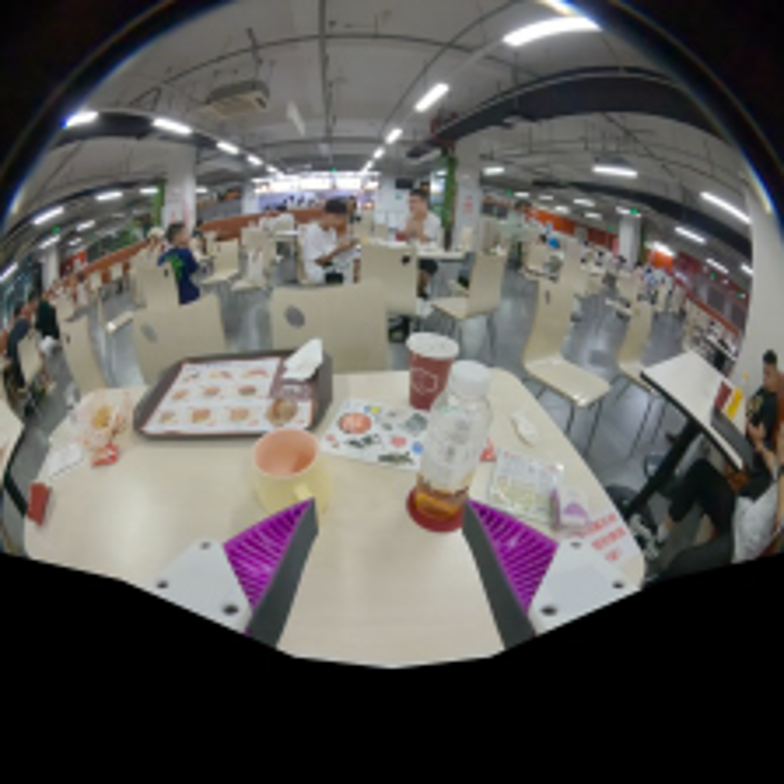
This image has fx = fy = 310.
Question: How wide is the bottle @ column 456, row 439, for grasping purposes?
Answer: 0.057 metres.

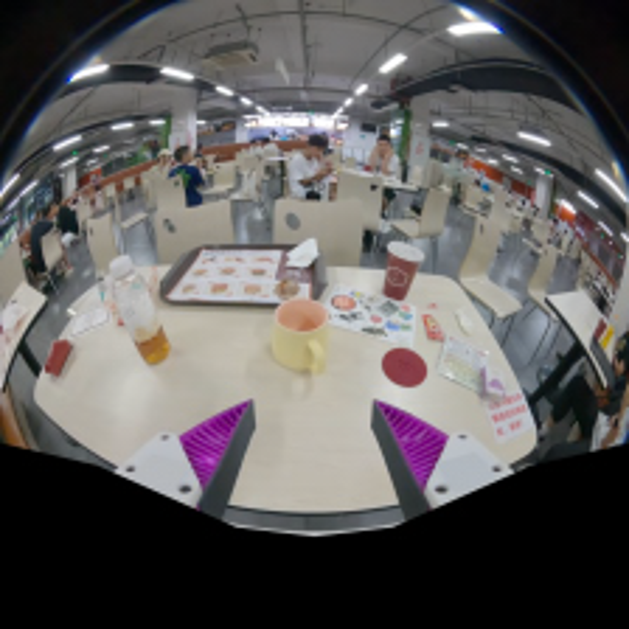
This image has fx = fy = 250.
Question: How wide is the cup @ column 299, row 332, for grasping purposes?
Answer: 0.083 metres.

